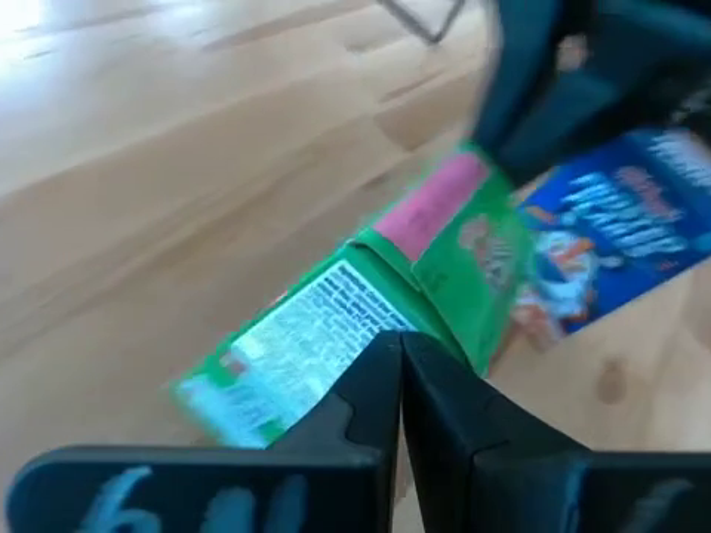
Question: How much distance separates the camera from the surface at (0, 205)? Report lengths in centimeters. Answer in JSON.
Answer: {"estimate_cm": 21.4}

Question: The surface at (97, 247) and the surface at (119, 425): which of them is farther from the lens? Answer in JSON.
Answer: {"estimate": "surface at (97, 247)"}

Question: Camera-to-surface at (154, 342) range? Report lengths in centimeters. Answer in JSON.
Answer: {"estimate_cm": 20.8}

